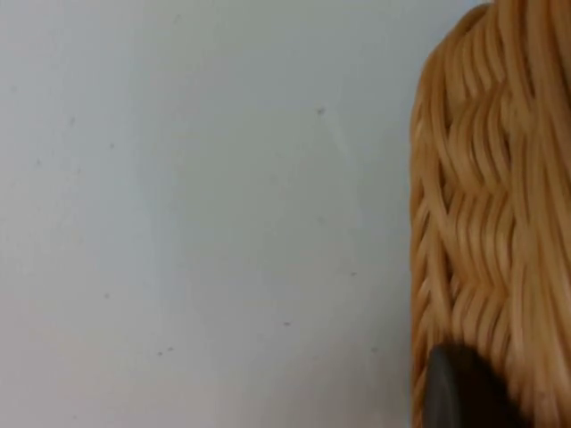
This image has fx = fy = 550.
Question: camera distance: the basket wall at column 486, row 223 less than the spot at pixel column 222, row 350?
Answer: Yes.

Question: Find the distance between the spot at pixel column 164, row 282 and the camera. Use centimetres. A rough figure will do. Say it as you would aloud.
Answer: Sixteen centimetres.

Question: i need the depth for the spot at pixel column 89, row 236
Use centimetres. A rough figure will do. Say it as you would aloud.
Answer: Fifteen centimetres.

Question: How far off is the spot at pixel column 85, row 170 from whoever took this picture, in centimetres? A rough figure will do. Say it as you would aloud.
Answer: Fifteen centimetres.

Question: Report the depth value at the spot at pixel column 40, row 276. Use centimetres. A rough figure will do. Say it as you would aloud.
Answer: Fifteen centimetres.

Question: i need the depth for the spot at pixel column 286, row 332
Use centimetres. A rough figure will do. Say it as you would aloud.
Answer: Seventeen centimetres.

